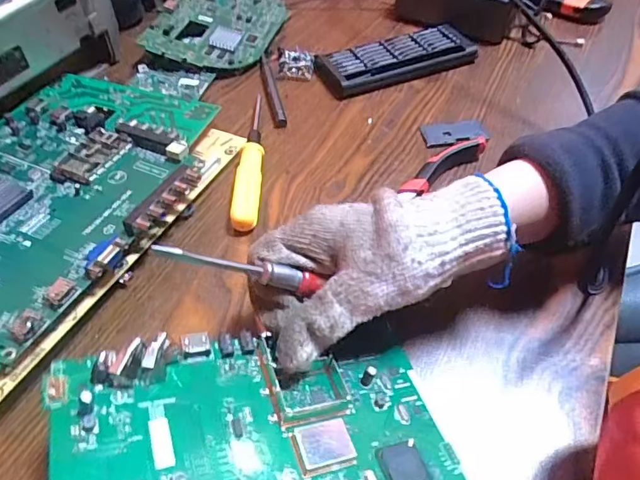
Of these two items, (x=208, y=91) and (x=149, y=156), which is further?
(x=208, y=91)

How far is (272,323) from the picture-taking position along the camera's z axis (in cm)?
26.8

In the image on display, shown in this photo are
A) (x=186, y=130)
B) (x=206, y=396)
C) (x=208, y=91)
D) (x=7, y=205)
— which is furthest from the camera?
(x=208, y=91)

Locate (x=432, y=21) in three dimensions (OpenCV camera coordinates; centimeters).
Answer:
(12.9, -25.1, 56.4)

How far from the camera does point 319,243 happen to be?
26.0 cm

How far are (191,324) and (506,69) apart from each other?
403 mm

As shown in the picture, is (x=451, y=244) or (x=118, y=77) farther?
(x=118, y=77)

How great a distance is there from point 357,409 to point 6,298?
21.4 cm

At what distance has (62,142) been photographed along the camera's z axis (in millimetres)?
391

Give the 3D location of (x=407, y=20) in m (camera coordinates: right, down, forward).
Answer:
(0.102, -0.255, 0.571)

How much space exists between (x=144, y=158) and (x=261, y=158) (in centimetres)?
9.0

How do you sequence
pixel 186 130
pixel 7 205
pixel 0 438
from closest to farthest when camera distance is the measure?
1. pixel 0 438
2. pixel 7 205
3. pixel 186 130

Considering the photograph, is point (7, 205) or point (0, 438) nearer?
point (0, 438)

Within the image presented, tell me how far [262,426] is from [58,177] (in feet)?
0.802

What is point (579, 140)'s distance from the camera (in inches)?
10.65

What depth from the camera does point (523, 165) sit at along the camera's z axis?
0.898 ft

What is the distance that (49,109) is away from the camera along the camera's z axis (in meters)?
0.416

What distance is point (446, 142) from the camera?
0.428 metres

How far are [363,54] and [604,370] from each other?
0.353m

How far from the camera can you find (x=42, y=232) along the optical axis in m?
0.329

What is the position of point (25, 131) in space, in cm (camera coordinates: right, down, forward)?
(-23.8, -8.7, 39.8)

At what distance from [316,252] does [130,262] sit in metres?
0.146

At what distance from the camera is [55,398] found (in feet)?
0.724
